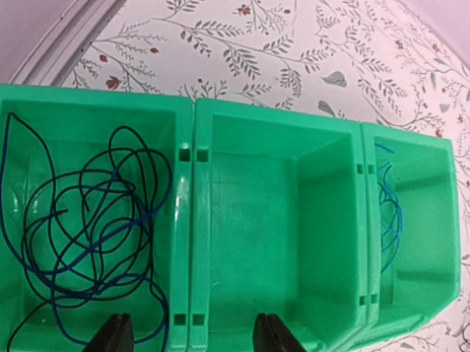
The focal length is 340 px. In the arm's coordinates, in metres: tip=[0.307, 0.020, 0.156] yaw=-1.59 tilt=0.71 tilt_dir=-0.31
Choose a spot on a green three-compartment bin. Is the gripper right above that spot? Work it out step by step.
Green three-compartment bin: pixel (267, 228)
Going straight down, the gripper lands at: (154, 283)
Offset right in the picture ≈ 0.098 m
Offset up in the picture ≈ 0.034 m
Picture right, in the arm's axes = (cos(yaw), sin(yaw)) = (cos(-1.59), sin(-1.59)) = (-0.019, -1.000)
Picture up, in the arm's axes = (-sin(yaw), cos(yaw)) = (1.000, -0.019)
Move = offset right × picture right + offset up × picture up = 0.098 × (-0.019, -1.000) + 0.034 × (1.000, -0.019) = (0.032, -0.099) m
Target = tip + move = (0.307, 0.020) + (0.032, -0.099) = (0.339, -0.079) m
Length of the move = √(0.032² + (-0.099)²) = 0.104 m
Lined up (within 0.02 m)? 0.104 ≥ 0.02, so no
